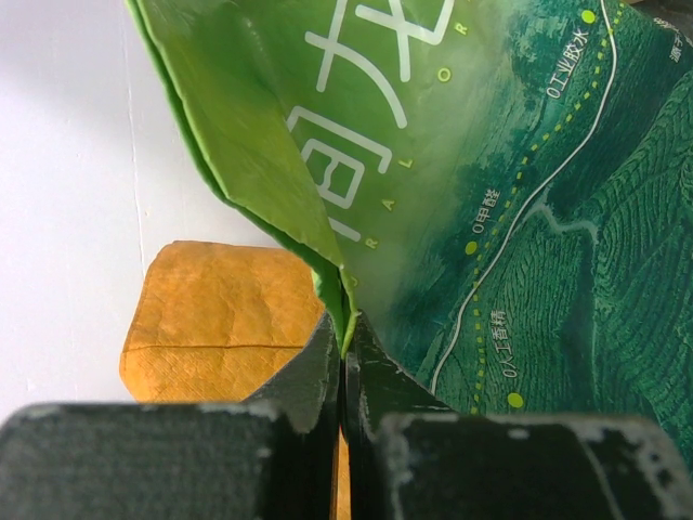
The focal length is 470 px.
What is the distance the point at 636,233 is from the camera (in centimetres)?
18.3

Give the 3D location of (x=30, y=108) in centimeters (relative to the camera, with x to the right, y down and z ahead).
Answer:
(-33.3, -15.9, 49.2)

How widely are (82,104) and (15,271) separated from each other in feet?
0.64

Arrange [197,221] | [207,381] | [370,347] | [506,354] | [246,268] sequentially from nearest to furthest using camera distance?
[370,347]
[506,354]
[207,381]
[246,268]
[197,221]

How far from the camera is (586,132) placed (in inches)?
6.62

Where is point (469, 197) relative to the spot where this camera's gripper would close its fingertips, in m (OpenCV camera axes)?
(0.043, -0.041, 0.014)

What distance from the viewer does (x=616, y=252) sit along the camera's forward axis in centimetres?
18.4

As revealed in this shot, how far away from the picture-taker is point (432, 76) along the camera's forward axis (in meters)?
0.15

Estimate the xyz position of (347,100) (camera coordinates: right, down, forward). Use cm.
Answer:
(0.0, -5.2, 15.1)

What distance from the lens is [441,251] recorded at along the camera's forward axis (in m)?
0.17

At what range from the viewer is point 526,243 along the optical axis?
17.8 centimetres

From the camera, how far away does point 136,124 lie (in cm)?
53.4

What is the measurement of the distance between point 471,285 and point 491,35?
0.284ft

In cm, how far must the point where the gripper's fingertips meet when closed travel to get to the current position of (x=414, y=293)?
2.9

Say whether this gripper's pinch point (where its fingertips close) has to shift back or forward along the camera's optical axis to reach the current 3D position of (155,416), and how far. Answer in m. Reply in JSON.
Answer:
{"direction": "back", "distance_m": 0.116}

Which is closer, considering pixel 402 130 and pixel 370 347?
pixel 370 347

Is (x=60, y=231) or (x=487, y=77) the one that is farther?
(x=60, y=231)

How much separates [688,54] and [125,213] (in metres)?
0.50

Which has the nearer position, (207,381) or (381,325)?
(381,325)

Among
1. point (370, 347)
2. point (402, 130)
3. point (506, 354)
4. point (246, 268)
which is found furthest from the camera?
point (246, 268)

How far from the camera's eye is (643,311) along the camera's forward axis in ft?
0.60

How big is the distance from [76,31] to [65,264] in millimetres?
266

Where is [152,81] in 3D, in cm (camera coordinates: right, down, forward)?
(-22.8, -20.9, 54.9)

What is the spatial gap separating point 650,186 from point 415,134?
0.10m

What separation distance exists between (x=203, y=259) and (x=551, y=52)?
0.27 meters

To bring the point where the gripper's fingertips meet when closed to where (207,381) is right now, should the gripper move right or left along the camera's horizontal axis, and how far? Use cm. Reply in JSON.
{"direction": "left", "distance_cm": 8.0}

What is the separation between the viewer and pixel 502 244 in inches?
6.86
